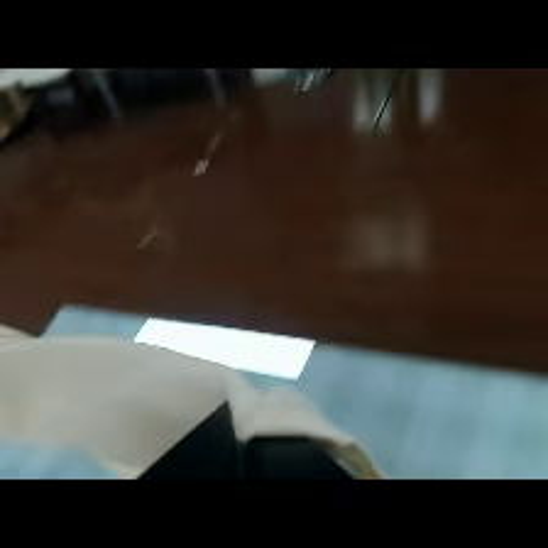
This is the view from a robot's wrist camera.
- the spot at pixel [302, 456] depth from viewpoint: 14.3 cm
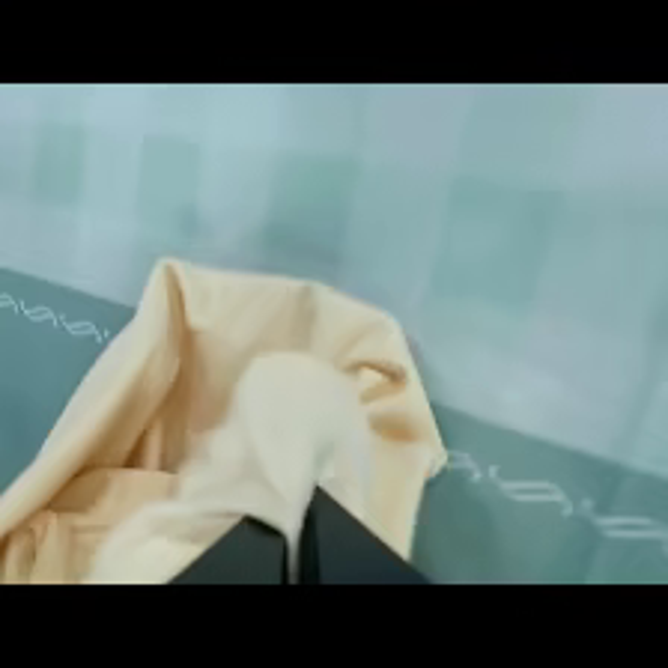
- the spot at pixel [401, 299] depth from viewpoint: 26.8 cm
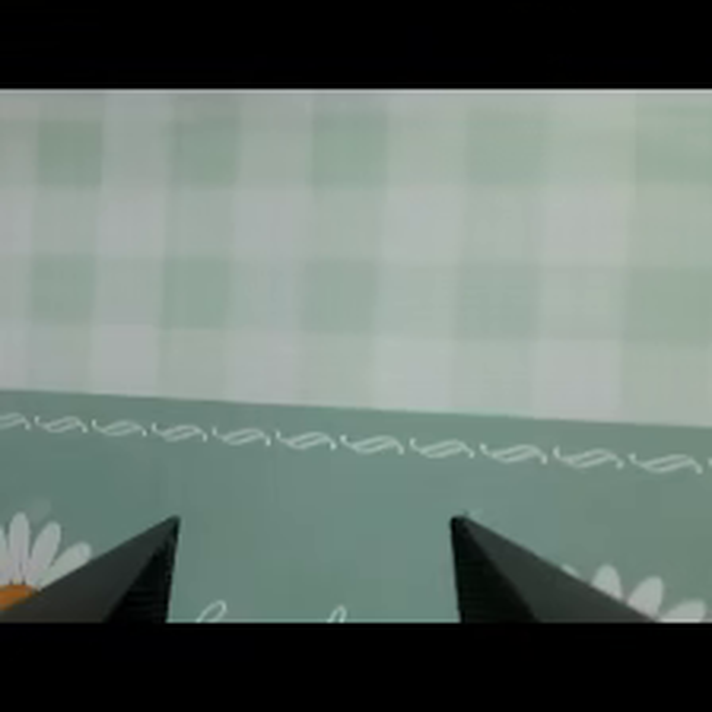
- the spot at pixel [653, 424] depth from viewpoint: 36.0 cm
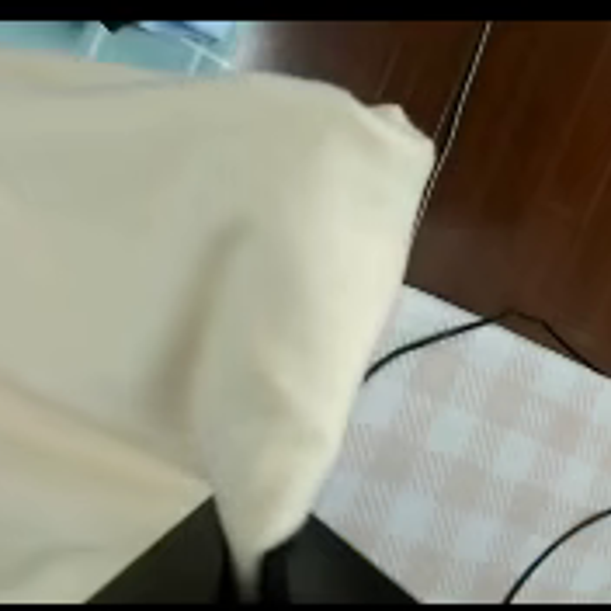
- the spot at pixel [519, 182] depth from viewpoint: 60.1 cm
